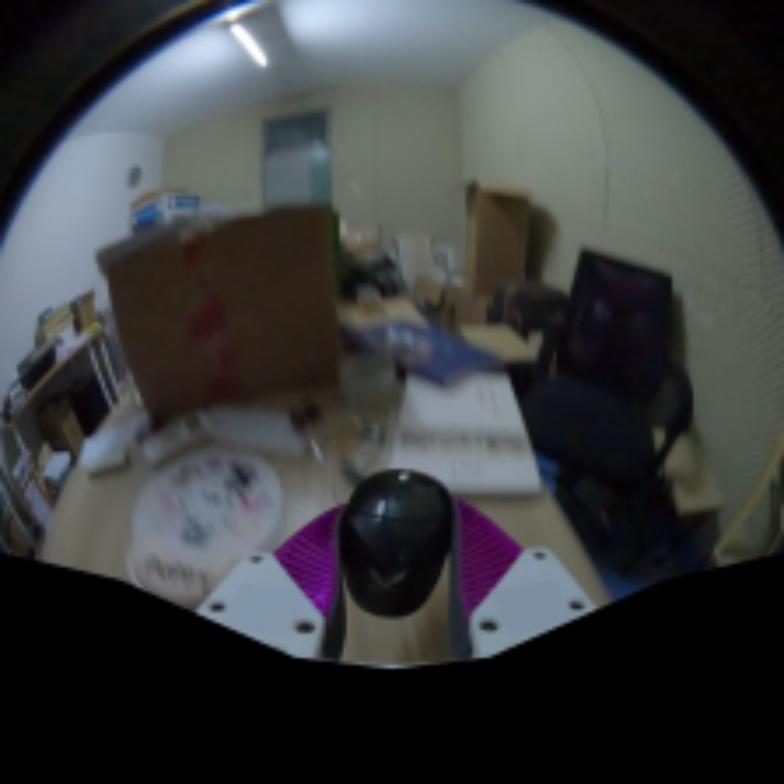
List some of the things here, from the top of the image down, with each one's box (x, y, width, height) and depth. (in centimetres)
1. cardboard box: [466, 186, 62, 112], 169.6 cm
2. cardboard box: [98, 206, 245, 210], 43.1 cm
3. black office chair: [522, 252, 171, 266], 89.8 cm
4. black office chair: [486, 280, 81, 60], 156.1 cm
5. cardboard box: [444, 287, 46, 42], 223.1 cm
6. white notebook: [388, 374, 154, 123], 38.5 cm
7. white round plate: [126, 448, 158, 161], 29.9 cm

